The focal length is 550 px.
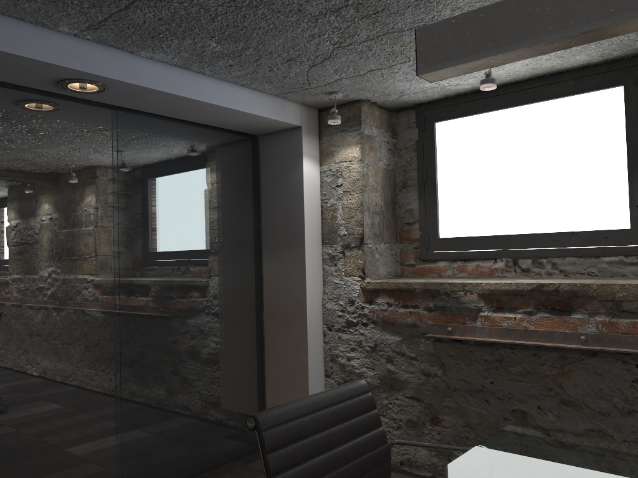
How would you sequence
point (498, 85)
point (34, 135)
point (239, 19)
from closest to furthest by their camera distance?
point (239, 19) → point (34, 135) → point (498, 85)

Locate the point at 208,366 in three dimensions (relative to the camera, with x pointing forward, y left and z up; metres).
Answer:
(3.21, 0.64, -0.74)

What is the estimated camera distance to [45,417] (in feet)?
8.26

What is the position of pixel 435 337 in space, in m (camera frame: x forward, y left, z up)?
(2.86, -0.60, -0.51)

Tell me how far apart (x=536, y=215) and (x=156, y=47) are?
6.89 ft

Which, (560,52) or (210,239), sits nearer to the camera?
(560,52)

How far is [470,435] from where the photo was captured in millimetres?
2792

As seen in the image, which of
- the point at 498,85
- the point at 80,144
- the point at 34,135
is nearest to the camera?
the point at 34,135

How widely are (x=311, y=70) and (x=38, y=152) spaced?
1.35 m

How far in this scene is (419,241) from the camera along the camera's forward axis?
3.43 metres

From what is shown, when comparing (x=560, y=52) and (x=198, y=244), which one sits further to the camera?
(x=198, y=244)

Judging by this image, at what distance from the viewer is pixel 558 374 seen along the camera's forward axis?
253 centimetres

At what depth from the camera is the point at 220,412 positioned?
3.26 meters

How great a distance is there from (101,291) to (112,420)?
65 centimetres

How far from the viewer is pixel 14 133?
2.47 meters

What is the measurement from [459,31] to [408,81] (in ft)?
5.97

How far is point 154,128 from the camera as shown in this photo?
2997 mm

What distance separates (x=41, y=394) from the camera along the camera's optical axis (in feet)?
8.23

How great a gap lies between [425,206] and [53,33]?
85.7 inches

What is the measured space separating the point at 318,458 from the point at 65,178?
6.29 feet

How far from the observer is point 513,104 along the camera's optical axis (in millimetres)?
3048

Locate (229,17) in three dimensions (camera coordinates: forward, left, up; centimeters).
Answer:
(214, 35, 86)

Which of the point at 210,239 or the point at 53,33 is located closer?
the point at 53,33
